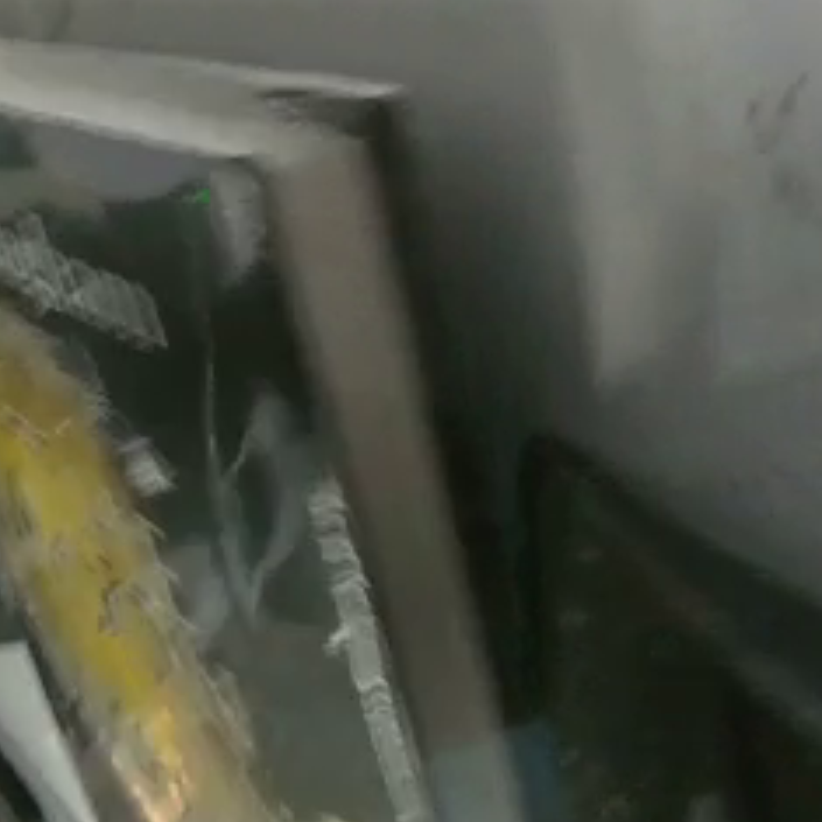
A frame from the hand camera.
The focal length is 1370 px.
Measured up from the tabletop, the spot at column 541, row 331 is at 0.0 cm.
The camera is 8.1 cm above the tabletop.
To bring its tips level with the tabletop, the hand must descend 2.4 cm.
